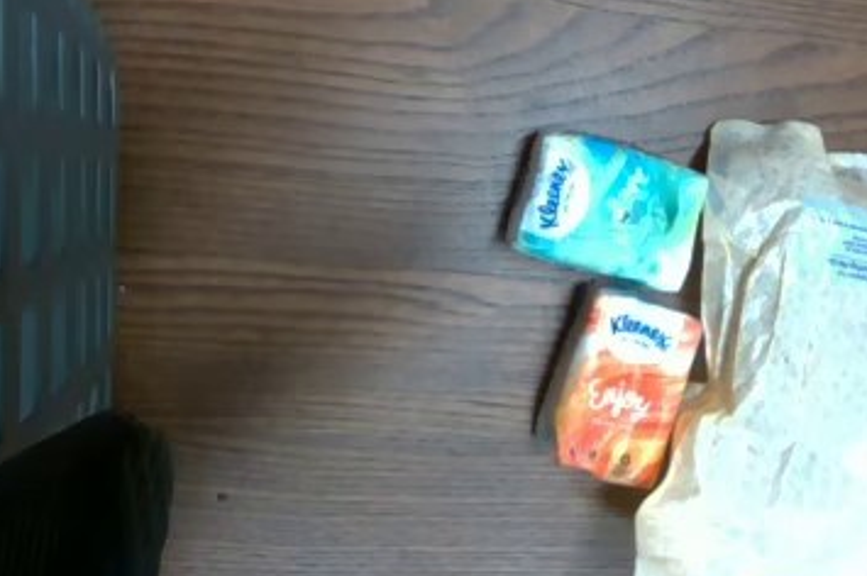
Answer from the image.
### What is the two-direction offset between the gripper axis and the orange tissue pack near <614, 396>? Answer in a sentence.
The in-plane displacement from the gripper axis to the orange tissue pack near <614, 396> amounts to 33 mm right and 155 mm down.

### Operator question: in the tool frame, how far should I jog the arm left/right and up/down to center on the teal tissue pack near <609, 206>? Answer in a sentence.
The alignment correction needed for the teal tissue pack near <609, 206> in the gripper's own frame is 31 mm right and 82 mm down.

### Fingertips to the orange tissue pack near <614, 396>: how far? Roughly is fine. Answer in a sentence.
Right now, the orange tissue pack near <614, 396> is 245 mm from the gripper tips.

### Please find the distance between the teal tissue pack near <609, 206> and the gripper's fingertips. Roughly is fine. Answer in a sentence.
The distance from the fingertips to the teal tissue pack near <609, 206> is 236 mm.

